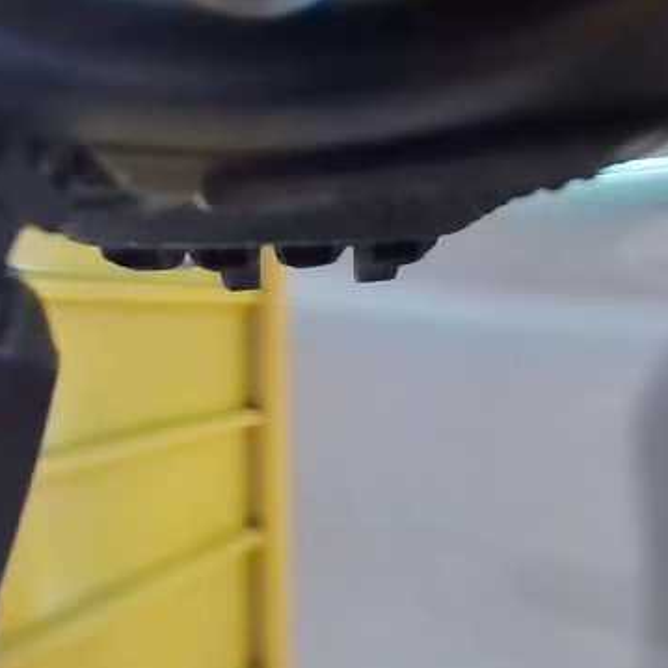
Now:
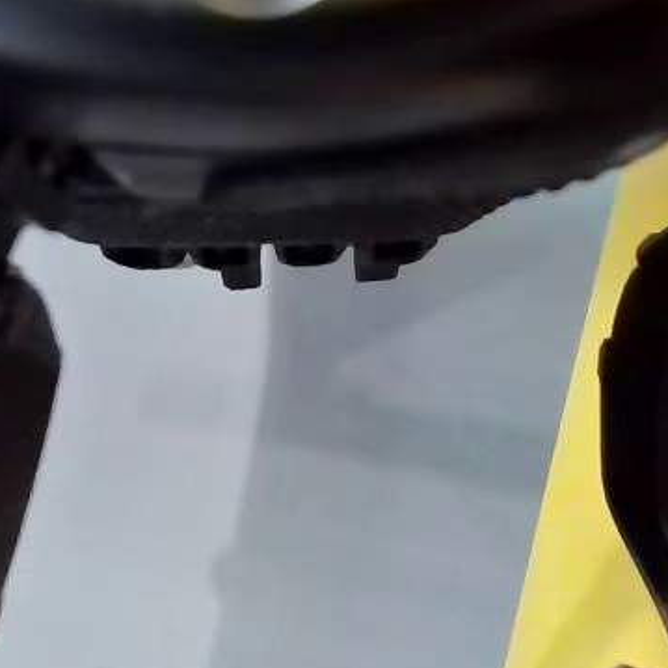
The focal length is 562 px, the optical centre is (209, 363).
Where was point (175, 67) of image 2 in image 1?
on the gripper
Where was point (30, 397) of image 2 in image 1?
on the gripper
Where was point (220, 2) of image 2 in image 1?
moved
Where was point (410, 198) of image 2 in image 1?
on the gripper
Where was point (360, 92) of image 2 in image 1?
on the gripper
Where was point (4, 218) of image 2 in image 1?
on the gripper
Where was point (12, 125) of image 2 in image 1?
on the gripper
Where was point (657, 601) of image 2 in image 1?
out of view
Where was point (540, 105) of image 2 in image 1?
on the gripper
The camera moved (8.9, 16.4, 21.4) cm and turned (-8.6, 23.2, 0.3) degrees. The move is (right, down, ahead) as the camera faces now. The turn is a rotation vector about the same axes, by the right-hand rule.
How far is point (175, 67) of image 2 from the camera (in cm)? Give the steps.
Same point in image 1: it moves with the camera, so can't triangulate
Depth ≈ 5.0 cm
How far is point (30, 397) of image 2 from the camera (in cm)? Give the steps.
Same point in image 1: it moves with the camera, so can't triangulate
Depth ≈ 7.0 cm
